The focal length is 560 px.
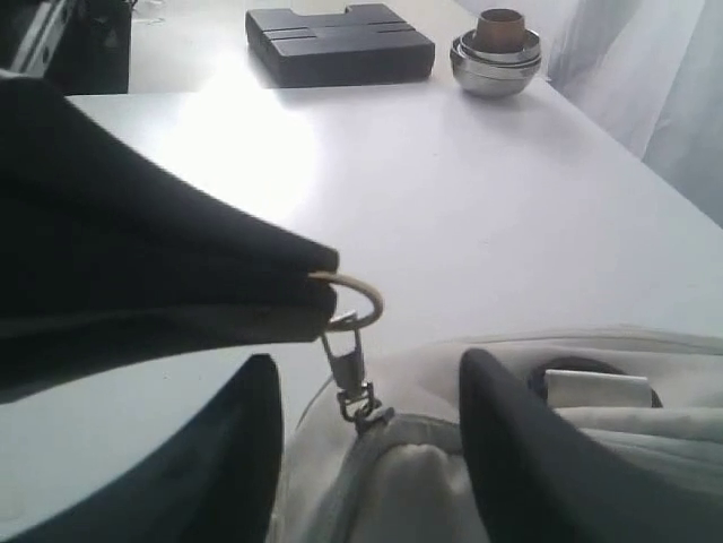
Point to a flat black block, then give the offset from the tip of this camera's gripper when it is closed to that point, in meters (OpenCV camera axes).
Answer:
[340, 43], offset (-0.032, -0.354, 0.758)

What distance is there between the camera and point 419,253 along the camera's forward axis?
0.58 m

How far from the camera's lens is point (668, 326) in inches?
20.84

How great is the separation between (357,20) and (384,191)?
1.433 feet

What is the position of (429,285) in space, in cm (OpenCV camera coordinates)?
(6.8, 3.7, 54.1)

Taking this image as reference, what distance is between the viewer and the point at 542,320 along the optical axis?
0.52 m

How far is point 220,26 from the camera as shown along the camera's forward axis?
1043mm

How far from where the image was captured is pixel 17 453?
38.0 centimetres

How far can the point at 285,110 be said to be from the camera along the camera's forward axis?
805mm

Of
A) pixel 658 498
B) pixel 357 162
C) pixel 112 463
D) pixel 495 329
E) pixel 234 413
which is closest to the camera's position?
pixel 658 498

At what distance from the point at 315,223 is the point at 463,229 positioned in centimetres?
16.4

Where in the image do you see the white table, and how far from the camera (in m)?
(475, 192), 0.675 m

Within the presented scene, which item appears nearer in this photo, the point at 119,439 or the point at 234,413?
the point at 234,413

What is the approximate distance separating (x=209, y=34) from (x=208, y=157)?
0.43m

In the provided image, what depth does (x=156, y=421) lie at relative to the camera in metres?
0.41

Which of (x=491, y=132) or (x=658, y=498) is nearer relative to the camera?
(x=658, y=498)

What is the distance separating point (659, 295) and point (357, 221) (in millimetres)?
316

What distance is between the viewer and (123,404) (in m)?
0.41

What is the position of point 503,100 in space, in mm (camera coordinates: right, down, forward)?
(229, -236, 893)
